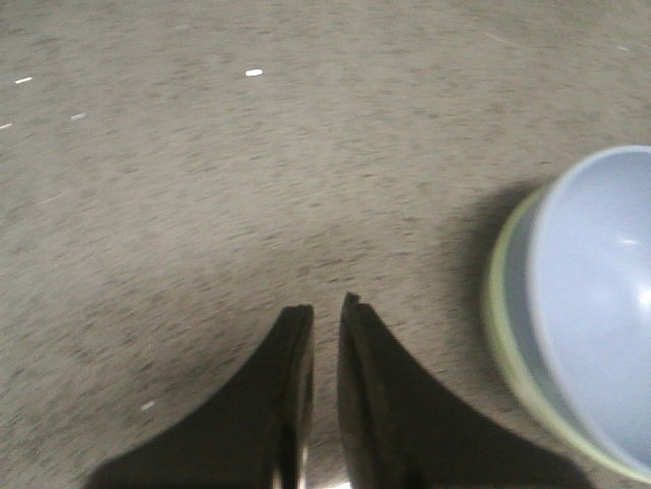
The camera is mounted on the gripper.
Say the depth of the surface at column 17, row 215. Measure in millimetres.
250 millimetres
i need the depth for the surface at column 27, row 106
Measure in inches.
10.7 inches
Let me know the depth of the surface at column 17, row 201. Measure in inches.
10.0 inches
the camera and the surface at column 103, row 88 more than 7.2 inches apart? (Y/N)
Y
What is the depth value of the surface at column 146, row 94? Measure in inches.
11.2 inches
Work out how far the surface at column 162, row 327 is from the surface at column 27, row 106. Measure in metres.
0.144 metres
